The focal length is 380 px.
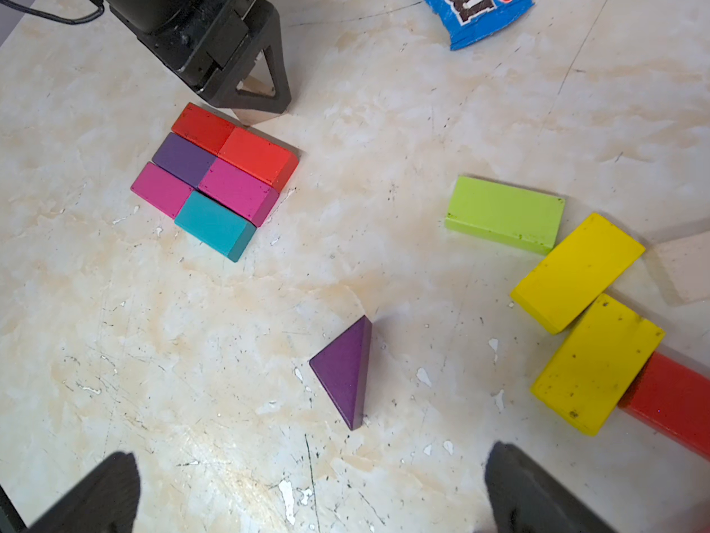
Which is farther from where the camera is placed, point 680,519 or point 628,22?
point 628,22

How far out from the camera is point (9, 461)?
0.886ft

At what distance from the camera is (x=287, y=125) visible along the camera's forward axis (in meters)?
0.306

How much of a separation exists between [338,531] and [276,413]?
2.76 inches

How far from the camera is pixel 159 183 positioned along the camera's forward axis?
0.977 feet

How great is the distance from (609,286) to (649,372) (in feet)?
0.151

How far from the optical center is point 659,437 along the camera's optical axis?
207 millimetres

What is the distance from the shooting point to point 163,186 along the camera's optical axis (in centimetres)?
29.5

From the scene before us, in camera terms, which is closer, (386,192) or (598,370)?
(598,370)

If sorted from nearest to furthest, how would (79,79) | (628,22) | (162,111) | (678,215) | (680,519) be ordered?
(680,519)
(678,215)
(628,22)
(162,111)
(79,79)

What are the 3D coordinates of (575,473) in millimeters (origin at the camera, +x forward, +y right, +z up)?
(208, 109, -96)

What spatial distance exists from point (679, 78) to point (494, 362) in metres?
0.200

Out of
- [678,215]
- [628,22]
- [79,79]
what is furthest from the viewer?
[79,79]

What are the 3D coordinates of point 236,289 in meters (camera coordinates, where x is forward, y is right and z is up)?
(0.273, -0.089, -0.015)

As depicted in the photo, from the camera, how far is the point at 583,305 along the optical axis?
215 mm

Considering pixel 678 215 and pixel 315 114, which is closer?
pixel 678 215

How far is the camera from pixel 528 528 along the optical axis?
88mm

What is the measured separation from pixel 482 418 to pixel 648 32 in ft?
0.838

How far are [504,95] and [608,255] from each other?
12.3cm

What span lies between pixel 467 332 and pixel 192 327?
0.626 feet

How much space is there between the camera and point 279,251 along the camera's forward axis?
27.5 cm

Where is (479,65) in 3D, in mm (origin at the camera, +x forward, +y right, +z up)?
(285, 89, 137)

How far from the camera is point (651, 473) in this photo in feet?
0.668
